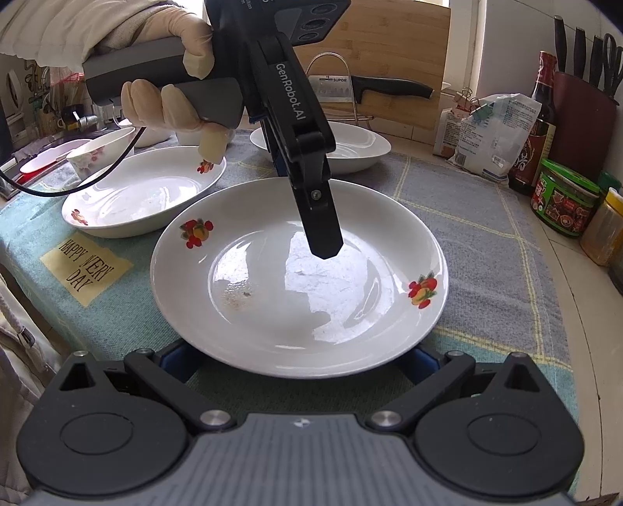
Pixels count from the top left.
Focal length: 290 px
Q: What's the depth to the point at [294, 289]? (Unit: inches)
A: About 6.6 inches
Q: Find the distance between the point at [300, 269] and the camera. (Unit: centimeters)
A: About 17.9 centimeters
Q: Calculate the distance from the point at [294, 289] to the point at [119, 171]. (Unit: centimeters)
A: About 27.7 centimeters
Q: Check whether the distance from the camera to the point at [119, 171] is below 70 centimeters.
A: Yes
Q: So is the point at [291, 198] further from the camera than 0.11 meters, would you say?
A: Yes
